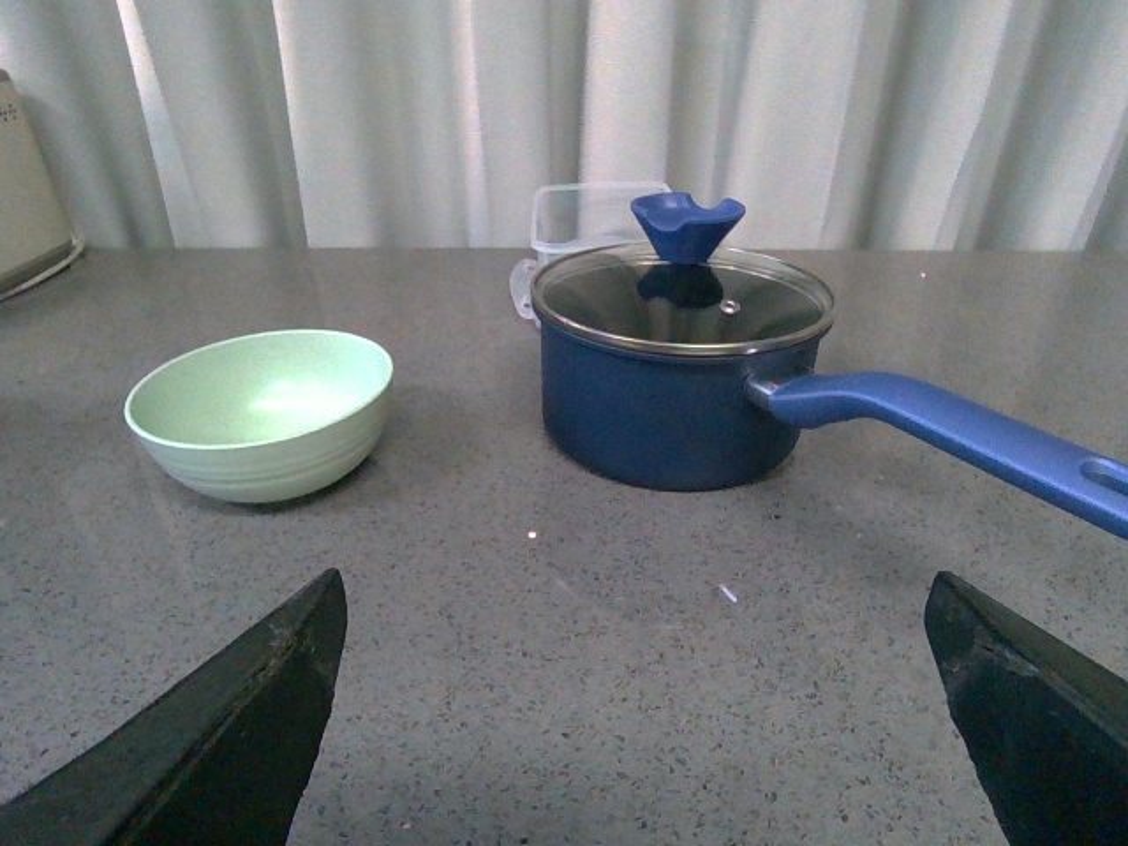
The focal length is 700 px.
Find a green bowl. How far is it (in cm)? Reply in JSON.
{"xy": [252, 418], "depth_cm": 42.9}
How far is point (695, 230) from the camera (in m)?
0.365
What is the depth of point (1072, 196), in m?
0.763
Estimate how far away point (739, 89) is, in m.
0.709
